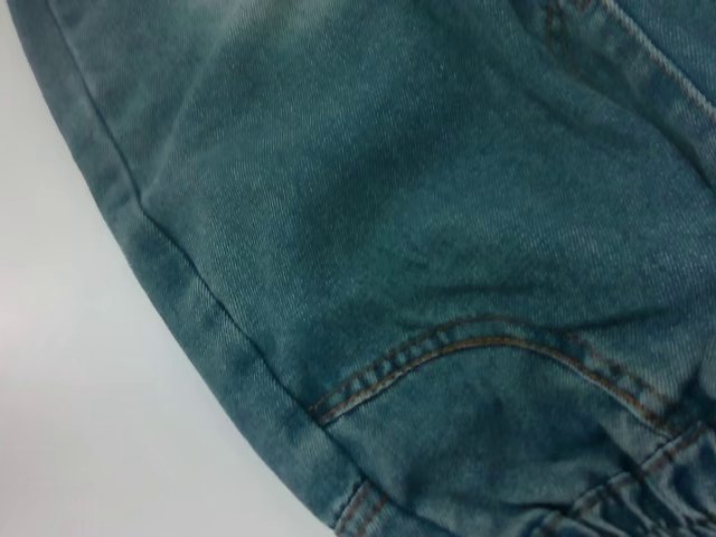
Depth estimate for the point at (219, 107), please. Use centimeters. 23.0 centimeters
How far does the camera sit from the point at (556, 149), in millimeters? 207 millimeters
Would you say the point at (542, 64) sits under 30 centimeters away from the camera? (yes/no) yes
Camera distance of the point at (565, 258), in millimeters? 197 millimeters
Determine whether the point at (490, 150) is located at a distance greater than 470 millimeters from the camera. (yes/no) no
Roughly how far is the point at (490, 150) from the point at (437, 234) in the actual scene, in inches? 1.2 inches
